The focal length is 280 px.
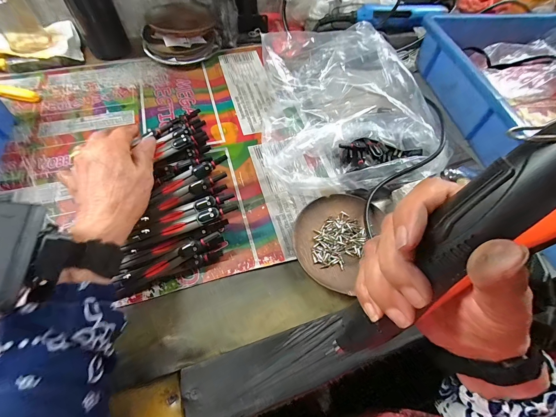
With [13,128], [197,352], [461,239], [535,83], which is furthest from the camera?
[535,83]

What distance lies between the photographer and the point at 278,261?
0.982 ft

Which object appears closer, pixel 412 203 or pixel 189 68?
pixel 412 203

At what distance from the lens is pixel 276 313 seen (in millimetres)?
275

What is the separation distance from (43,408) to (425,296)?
229 millimetres

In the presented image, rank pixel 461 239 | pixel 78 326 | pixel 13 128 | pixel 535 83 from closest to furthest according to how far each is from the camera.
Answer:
pixel 461 239, pixel 78 326, pixel 13 128, pixel 535 83

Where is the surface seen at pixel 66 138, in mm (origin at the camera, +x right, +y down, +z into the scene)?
(-289, -95, 380)

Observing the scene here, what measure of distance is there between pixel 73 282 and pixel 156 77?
1.248 ft

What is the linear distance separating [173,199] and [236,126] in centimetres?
16.1

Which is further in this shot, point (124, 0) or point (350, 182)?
point (124, 0)

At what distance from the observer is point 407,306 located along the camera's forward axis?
150 millimetres

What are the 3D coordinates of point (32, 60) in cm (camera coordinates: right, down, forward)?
(-39.3, -23.6, 44.5)

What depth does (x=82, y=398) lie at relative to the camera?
0.19 metres

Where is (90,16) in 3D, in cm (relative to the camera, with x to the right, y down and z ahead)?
(-29.0, -29.6, 42.9)

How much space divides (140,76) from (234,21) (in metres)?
0.19

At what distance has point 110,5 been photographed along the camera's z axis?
0.44 metres

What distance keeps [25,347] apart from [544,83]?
2.499 feet

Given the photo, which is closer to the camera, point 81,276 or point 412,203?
point 412,203

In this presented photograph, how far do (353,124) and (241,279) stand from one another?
0.26m

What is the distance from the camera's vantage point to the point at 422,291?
0.14 m

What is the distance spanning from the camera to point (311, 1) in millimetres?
500

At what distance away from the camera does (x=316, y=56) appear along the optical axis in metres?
0.43

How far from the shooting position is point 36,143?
374 mm
